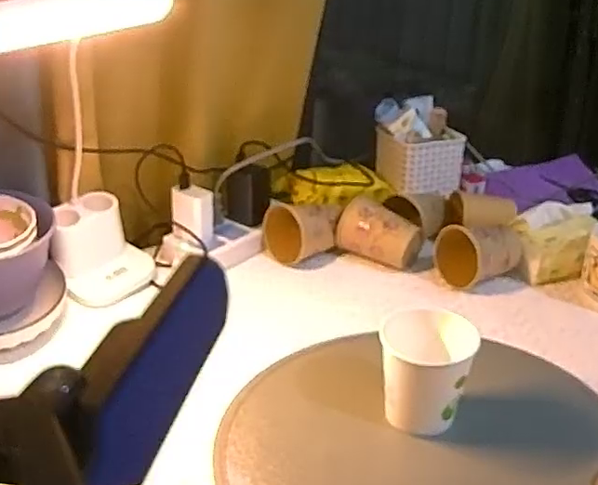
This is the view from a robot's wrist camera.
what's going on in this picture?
a cluttered white table under a bright lamp, with cups, a round grey mat, chargers and a basket of odds and ends, and part of a dark gripper at the left edge.
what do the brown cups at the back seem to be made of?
they look like they're made of paper.
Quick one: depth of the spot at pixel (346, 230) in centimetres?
66.5
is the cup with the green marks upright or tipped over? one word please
upright
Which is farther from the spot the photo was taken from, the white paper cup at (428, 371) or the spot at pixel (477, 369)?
spot at pixel (477, 369)
